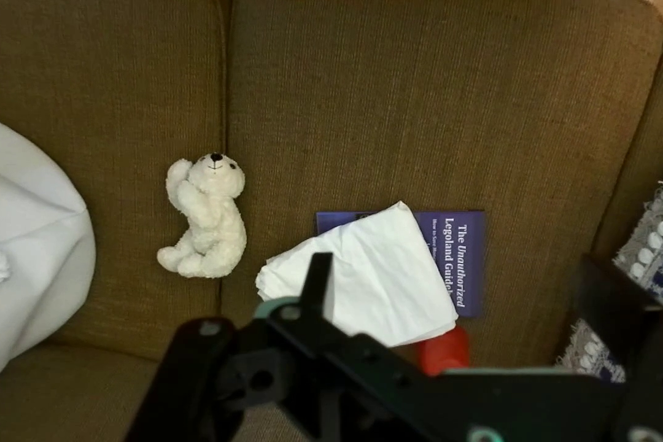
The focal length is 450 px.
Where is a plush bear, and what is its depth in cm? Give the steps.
Position in the image: (214, 228)
Edge pixels: (198, 277), (213, 152)
Apparent size = sqrt((213 - 198)**2 + (277 - 152)**2) = 126 px
Real size ~ 17.3 cm
Distance = focal length * real size / apparent size = 450 * 17.3 / 126 = 61.8 cm
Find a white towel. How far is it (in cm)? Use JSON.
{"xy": [395, 271], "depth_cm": 60.9}
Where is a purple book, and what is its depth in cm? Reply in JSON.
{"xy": [471, 264], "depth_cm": 62.2}
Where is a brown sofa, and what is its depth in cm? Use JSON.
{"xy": [432, 110], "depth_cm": 57.2}
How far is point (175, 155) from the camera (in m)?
0.631
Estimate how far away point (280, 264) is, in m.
0.603
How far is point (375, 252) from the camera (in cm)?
60.3
